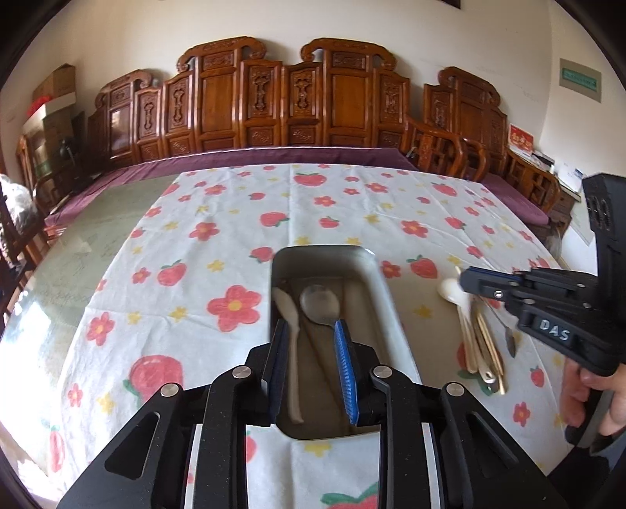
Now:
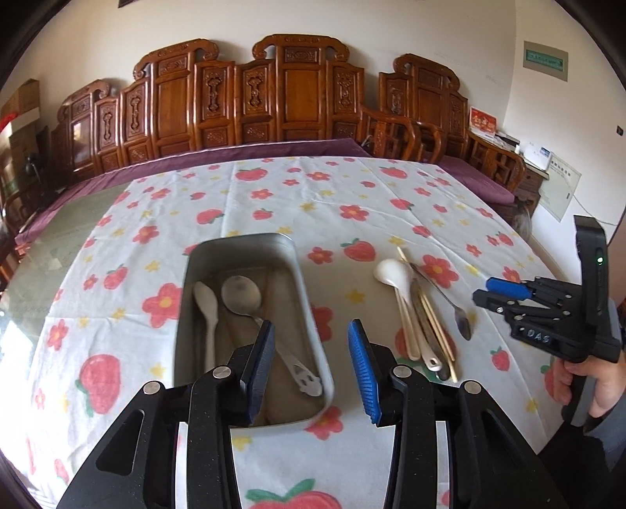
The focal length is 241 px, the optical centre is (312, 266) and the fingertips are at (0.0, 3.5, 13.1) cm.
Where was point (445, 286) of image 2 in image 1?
[496, 306]
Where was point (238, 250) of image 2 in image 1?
[317, 259]
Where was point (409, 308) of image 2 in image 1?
[469, 326]
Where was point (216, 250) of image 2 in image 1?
[295, 257]
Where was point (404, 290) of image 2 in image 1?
[465, 309]
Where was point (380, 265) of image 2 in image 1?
[444, 283]
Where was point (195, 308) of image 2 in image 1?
[276, 316]
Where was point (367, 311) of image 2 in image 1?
[433, 326]
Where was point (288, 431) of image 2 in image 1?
[365, 438]
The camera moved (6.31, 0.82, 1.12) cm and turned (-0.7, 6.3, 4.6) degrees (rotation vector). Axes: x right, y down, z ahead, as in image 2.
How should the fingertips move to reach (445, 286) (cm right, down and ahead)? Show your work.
Same point in image 1: (496, 306)
Lens distortion: too large to triangulate
Depth by eye ~ 30.6 cm
Right of the camera ~ 18.9 cm
Down from the camera ~ 2.9 cm
Offset = (right, down, depth) - fingertips = (18.9, 2.9, 30.6) - (0.0, 3.5, 13.1) = (18.9, -0.6, 17.5) cm
Between the fingers? no
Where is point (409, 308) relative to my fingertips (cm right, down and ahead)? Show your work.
Same point in image 1: (469, 326)
Lens distortion: too large to triangulate
Depth by eye ~ 26.8 cm
Right of the camera ~ 11.5 cm
Down from the camera ~ 5.0 cm
Offset = (right, down, depth) - fingertips = (11.5, 5.0, 26.8) - (0.0, 3.5, 13.1) = (11.5, 1.5, 13.7) cm
Between the fingers? no
